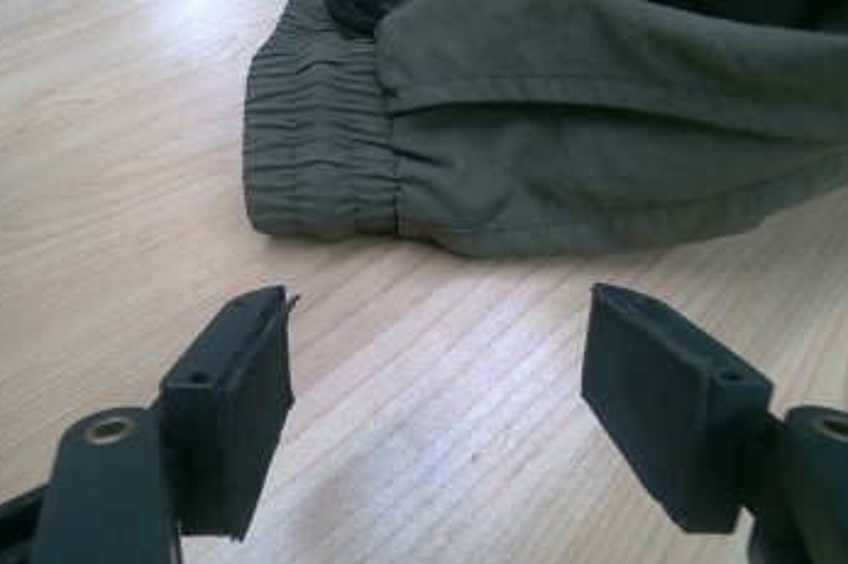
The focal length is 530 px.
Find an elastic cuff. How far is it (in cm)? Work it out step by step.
Location: (321, 184)
Edge pixels: (245, 119), (389, 119)
Apparent size = 389 - 245 = 144 px
True size ~ 4.7 cm
Distance from the camera = focal length * true size / apparent size = 530 * 4.7 / 144 = 17.3 cm
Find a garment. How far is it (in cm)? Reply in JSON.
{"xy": [529, 128], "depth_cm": 16.3}
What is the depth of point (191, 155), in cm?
20.8
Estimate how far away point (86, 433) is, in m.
0.066
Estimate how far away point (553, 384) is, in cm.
14.9
